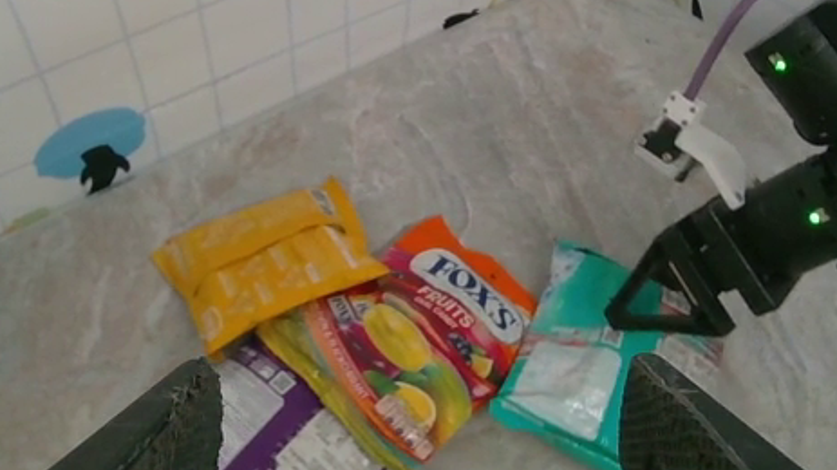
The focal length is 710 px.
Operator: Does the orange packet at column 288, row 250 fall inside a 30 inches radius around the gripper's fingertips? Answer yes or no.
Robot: Yes
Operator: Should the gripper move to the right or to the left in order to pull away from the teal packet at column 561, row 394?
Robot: left
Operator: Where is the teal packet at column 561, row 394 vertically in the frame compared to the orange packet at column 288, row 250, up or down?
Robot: down
